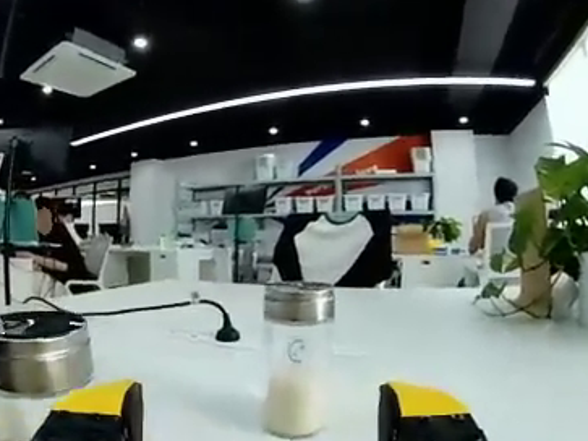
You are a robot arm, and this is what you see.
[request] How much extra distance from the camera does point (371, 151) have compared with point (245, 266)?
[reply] 0.70m
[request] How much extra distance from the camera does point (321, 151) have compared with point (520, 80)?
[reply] 2.48m
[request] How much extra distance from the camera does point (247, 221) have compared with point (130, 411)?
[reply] 3.83m
